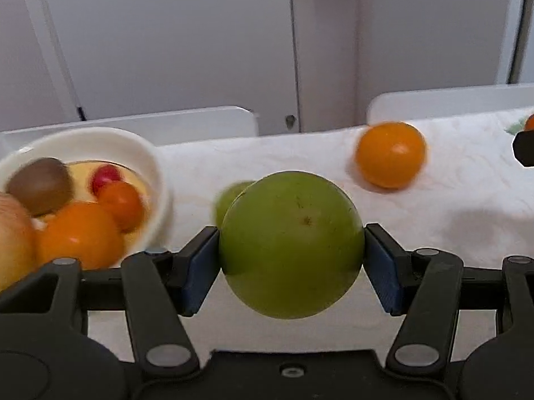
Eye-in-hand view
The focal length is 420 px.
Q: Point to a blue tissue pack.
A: I can't see the blue tissue pack here.
